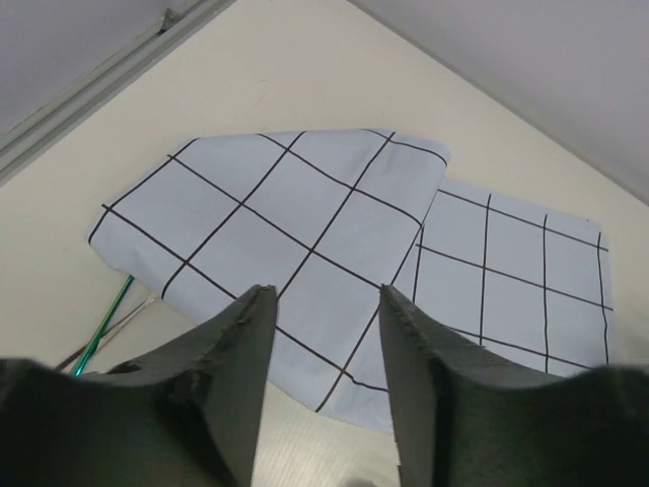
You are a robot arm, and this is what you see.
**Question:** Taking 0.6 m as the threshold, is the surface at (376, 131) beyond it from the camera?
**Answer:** No.

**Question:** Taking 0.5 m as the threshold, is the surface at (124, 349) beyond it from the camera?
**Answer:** No.

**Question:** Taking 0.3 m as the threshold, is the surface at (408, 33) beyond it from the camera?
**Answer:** Yes.

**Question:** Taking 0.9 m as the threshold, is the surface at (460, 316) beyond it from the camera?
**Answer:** No.

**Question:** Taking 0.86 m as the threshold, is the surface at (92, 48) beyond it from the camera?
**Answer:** No.

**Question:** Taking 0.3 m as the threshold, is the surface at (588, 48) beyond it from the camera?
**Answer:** Yes.

